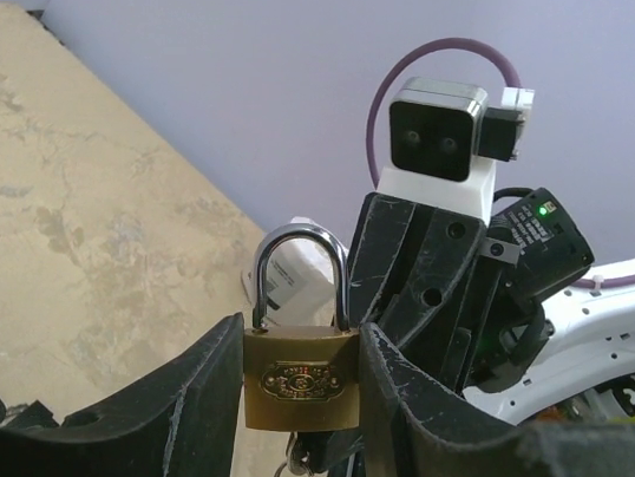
For the surface at column 8, row 244 and the brass padlock at column 301, row 379, how much farther from the camera is the first?
=> Roughly 27.7 centimeters.
quick q: the surface at column 138, row 14 farther from cam than the small silver key at column 294, row 457?
=> yes
Which is further off, the surface at column 195, row 327 or the surface at column 141, row 31?
=> Looks like the surface at column 141, row 31.
How far is it from the surface at column 8, row 244 over to the brass padlock at column 301, row 379?
=> ~39.2 centimeters
The surface at column 149, row 266 is how far from the camera?
=> That's 52.3 centimeters.
Can you tell how far the surface at column 347, row 204 is from the camera?
=> I'd say 75.6 centimeters.
I'd like to know the distance between the small silver key at column 294, row 457 and the surface at column 149, row 266.
=> Roughly 41.7 centimeters in a straight line.
